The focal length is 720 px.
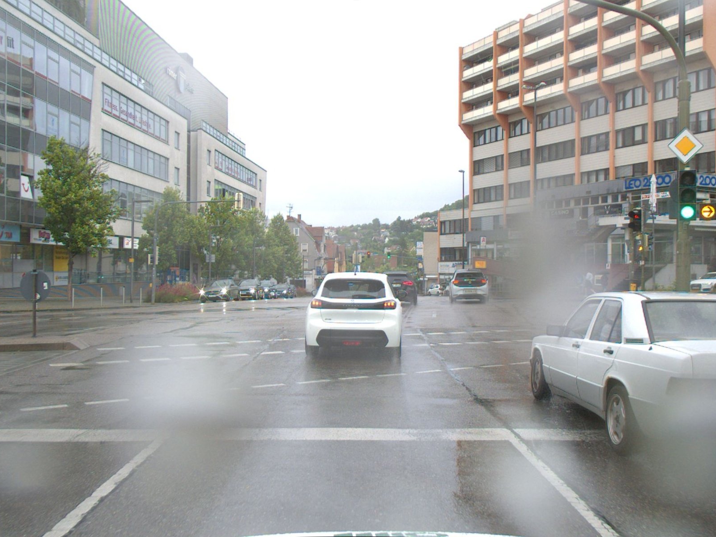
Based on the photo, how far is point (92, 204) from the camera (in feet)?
143

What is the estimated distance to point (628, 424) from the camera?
6240mm

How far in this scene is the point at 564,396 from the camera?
27.0ft

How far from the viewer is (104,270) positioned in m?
61.0

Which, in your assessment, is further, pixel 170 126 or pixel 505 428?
pixel 170 126

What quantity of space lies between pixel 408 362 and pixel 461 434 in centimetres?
490

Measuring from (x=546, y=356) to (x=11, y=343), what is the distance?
9.78 meters

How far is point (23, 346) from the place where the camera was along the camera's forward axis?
13.0m

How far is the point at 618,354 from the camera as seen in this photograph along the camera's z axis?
646 centimetres

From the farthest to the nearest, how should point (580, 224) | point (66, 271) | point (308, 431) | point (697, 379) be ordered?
point (580, 224) > point (66, 271) > point (308, 431) > point (697, 379)

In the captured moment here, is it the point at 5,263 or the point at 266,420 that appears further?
the point at 5,263

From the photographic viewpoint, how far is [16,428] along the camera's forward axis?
22.7 feet

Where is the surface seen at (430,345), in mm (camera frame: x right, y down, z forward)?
(1451, 1465, 14443)

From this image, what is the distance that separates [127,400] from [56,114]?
152ft

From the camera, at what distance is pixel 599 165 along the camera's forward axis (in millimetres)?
78524

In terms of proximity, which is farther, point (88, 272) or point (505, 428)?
point (88, 272)

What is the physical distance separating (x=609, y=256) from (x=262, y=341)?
60.5 meters

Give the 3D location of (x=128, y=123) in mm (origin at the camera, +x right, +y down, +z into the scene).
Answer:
(-19769, -11902, 61979)

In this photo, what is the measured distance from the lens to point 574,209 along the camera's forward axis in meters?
73.4

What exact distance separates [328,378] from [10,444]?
4.62 meters

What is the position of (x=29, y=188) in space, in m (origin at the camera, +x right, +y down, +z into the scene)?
(-20.73, -4.83, 45.43)

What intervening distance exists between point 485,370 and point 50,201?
39.5m

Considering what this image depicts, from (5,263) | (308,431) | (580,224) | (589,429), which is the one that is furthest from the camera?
(580,224)
